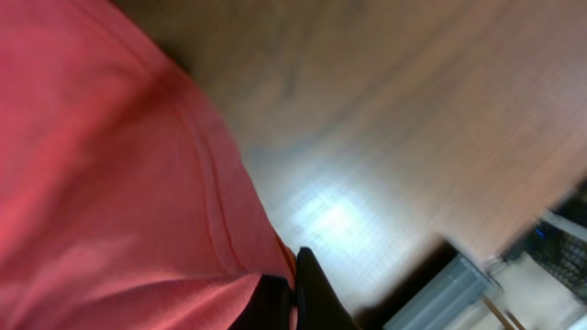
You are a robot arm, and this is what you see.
If you stretched a string from the spot at pixel [21, 173] straight to the spot at pixel [564, 134], how long would it be? Roughly is fine. -> 42 cm
Depth estimate for the spot at pixel [48, 104], please. Roughly is fine. -> 18 cm
In this picture, how far from the camera is the spot at pixel [326, 308]? Roughly is fine. -> 6 cm
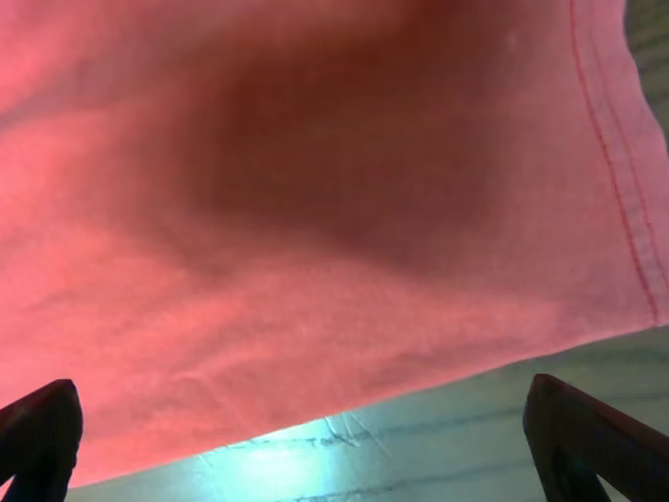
If you stretched a string from the spot at pixel [201, 89] straight to the spot at pixel [579, 304], how long would it be? Roughly is fine. -> 15 cm
Depth estimate for the spot at pixel [344, 148], please. Roughly is fine. -> 15 cm
In this picture, how far from the camera is the spot at pixel [259, 336]? Roughly is fine. -> 16 cm
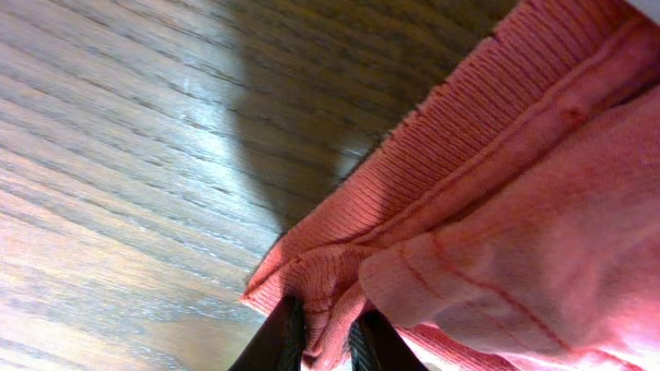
If you stretched a string from the spot at pixel [455, 98] straight to the spot at pixel [31, 85], how long would it be? Roughly is fine. -> 8 cm
Depth estimate for the spot at pixel [568, 292], please. Roughly is fine. -> 7 cm
In this picture, how far from the camera is the spot at pixel [31, 85]? Roughly is fine. -> 7 cm
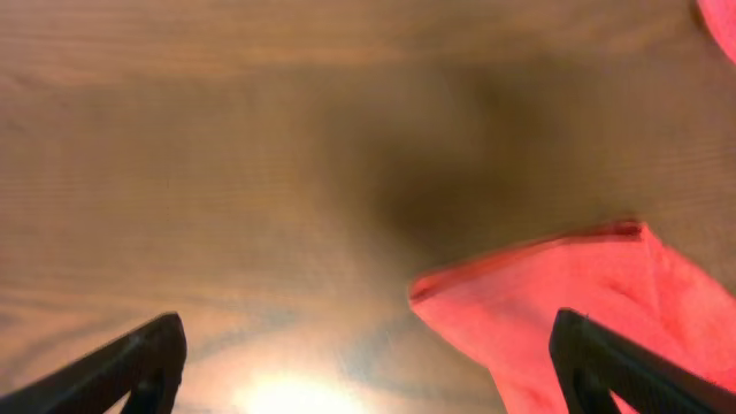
If you stretched a string from the spot at pixel [91, 113] straight to the spot at pixel [145, 140], how long would it be? Roughly is fine. -> 5 cm
Depth estimate for the spot at pixel [145, 140], please. Roughly is fine. -> 28 cm
In this picture, how far from the camera is the spot at pixel [473, 320]? Roughly is fine. -> 23 cm
